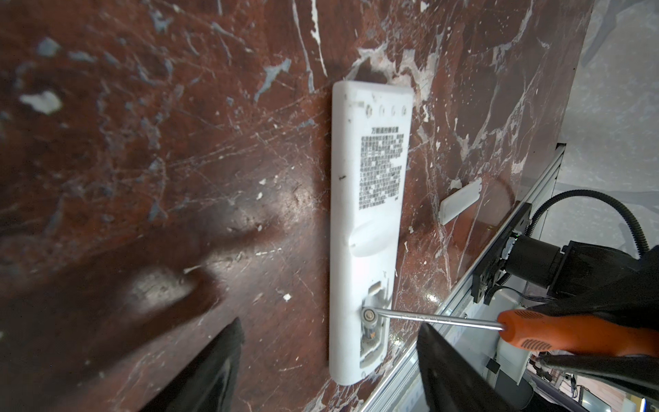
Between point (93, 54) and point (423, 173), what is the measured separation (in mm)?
185

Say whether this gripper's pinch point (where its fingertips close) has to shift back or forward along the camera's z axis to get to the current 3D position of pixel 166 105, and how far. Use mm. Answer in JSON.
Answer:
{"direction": "back", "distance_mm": 18}

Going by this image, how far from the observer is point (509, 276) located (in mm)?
405

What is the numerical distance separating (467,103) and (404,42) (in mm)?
98

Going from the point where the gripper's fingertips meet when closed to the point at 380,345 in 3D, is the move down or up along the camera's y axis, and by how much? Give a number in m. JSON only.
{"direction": "down", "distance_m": 0.043}

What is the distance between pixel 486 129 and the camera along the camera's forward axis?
0.234 metres

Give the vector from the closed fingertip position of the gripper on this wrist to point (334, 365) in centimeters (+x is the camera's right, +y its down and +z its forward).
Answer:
(0.5, 5.1, 6.3)

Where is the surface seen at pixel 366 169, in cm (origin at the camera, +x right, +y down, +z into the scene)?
(1.9, -1.7, 11.5)

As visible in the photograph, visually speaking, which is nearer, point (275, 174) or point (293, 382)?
point (275, 174)

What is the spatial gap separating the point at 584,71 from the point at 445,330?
53.3cm

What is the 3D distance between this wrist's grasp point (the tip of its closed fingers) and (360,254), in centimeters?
4.8

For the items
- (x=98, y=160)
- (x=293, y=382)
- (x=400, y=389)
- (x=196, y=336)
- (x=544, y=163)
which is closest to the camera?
(x=98, y=160)

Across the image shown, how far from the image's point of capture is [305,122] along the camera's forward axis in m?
0.109

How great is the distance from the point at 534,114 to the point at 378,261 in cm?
34.4

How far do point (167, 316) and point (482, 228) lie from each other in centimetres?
35.0

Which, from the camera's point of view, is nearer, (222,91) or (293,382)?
(222,91)

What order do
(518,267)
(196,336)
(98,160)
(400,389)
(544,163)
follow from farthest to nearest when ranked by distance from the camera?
(544,163) → (518,267) → (400,389) → (196,336) → (98,160)

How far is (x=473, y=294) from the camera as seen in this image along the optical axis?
1.178 ft

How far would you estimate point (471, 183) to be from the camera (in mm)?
228

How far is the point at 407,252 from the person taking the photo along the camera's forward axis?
203 millimetres

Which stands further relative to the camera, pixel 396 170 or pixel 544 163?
pixel 544 163

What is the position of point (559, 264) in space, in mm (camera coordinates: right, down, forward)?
(321, 76, 320)

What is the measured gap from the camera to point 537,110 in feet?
1.065

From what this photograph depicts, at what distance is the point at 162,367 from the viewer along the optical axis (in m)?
0.098

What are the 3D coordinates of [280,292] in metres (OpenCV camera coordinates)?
(-0.026, 0.045, 0.126)

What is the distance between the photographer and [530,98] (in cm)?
29.4

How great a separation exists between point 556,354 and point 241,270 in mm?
206
